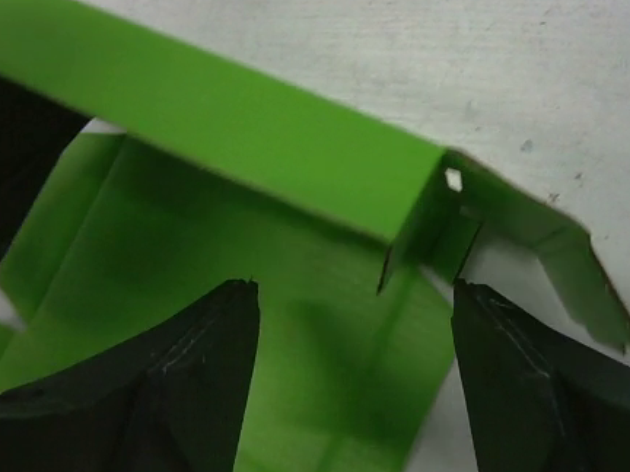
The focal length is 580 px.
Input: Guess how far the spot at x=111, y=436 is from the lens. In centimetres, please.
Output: 7.5 cm
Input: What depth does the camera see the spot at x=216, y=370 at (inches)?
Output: 4.3 in
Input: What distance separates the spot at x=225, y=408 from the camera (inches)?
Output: 4.6 in
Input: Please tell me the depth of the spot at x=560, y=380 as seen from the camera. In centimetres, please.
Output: 8.1 cm
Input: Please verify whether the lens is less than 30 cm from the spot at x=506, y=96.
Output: yes
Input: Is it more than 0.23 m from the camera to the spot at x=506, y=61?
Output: no
